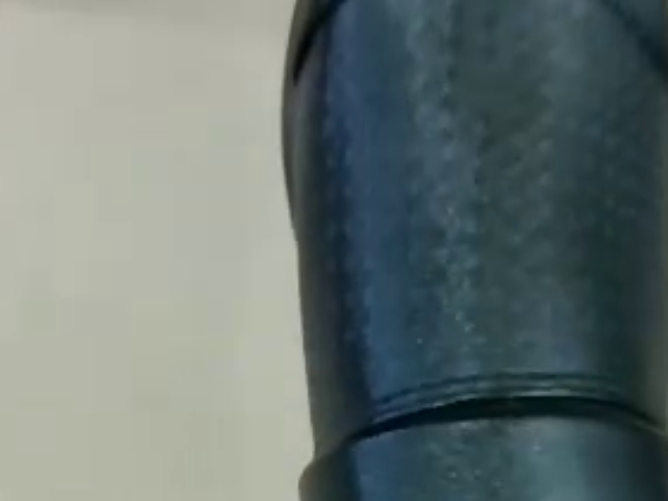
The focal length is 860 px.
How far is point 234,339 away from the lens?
1.110 ft

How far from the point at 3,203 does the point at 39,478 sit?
121mm

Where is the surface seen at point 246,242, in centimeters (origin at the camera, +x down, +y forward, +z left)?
(-0.4, 34.0, 3.4)

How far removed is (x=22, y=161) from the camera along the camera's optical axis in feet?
1.18

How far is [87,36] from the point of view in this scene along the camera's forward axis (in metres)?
0.36

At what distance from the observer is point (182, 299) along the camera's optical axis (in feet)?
1.13

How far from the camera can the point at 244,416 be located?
336 millimetres

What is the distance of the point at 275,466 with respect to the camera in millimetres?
332

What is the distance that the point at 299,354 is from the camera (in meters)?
0.33

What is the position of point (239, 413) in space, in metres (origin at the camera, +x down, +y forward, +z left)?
(0.064, 0.336, 0.037)

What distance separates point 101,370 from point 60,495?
0.06 m

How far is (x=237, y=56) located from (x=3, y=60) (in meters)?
0.11

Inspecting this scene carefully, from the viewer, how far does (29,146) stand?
14.16 inches

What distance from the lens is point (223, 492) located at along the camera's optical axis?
33.5cm

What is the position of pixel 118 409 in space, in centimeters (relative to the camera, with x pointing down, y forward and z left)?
(6.4, 34.5, 8.9)

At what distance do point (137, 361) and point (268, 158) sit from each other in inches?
3.84
